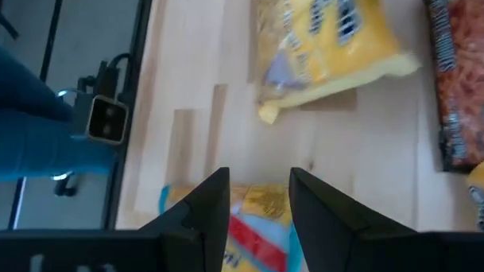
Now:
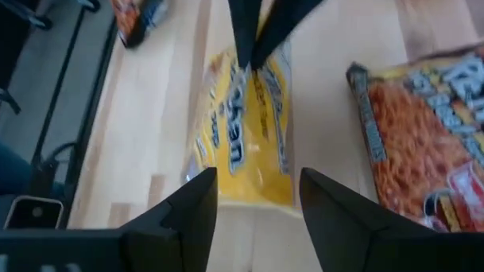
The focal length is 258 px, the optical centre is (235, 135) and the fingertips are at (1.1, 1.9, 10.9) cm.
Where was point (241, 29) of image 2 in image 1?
out of view
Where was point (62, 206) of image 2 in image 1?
[127, 112]
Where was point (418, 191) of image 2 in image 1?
[482, 94]
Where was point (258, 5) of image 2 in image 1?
out of view
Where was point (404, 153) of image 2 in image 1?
[476, 61]
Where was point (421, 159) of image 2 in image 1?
out of view
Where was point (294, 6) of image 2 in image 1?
out of view
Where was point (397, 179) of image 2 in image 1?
[463, 84]
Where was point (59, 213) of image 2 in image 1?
[125, 119]
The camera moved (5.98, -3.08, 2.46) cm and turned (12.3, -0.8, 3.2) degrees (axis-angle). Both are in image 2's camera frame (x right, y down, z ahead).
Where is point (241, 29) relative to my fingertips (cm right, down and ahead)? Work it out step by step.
Match in image 1: out of view, so can't triangulate
Depth ~ 11.7 cm
Right of the camera = (x - centre x) * depth / focal length = (241 - 235) * 11.7 / 258 = 0.3 cm
Down from the camera = (y - centre y) * depth / focal length = (29 - 135) * 11.7 / 258 = -4.8 cm
From the fingertips = (right, down, depth) - fingertips = (0.3, -4.8, 11.7) - (1.1, 1.9, 10.9) = (-0.8, -6.7, 0.8) cm
Between the fingers? no
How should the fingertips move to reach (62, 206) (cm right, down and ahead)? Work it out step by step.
Match in image 1: (127, 112)
Lens distortion: small
With the camera's turn undone = (127, 112) rotated by (-12.3, 0.8, -3.2) degrees = (131, 174)
Parallax in x = 131 - 62 = 69 px
Pixels from centre = 131 - 235 = -104 px
Depth = (focal length * move right - pixels from centre * move ahead) / parallax = (258 * 5.98 - (-104) * 2.46) / 69 = (1542.84 - (-255.84)) / 69 = 1798.68 / 69 = 26.1 cm
Right of the camera ~ -17.8 cm
Down from the camera ~ 7.2 cm
From the fingertips = (right, down, depth) - fingertips = (-17.8, 7.2, 26.1) - (1.1, 1.9, 10.9) = (-18.9, 5.3, 15.2) cm
Between the fingers? no
